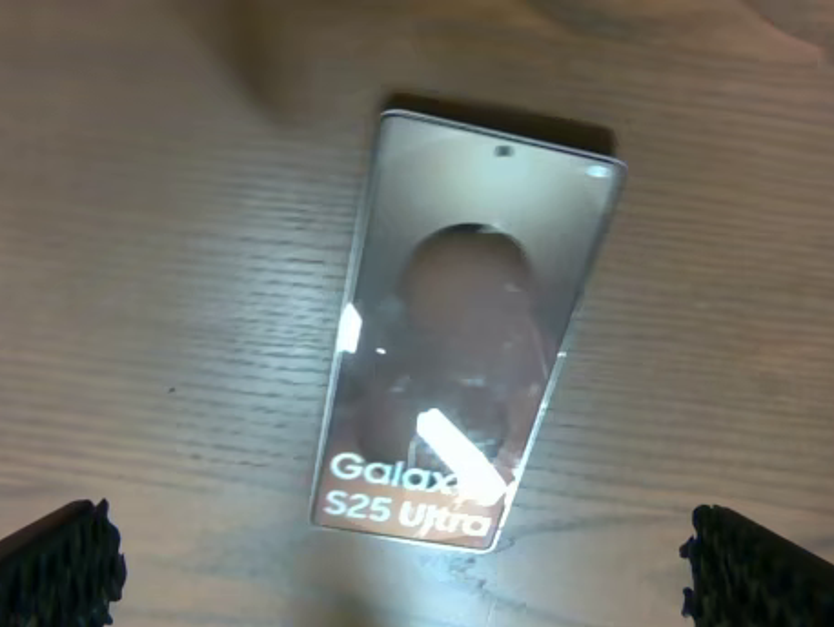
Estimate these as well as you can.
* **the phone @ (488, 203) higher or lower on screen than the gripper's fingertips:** Higher.
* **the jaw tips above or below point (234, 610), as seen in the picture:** Above.
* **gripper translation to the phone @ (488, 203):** 0.9 inches to the right / 1.0 inches up / 4.6 inches forward.
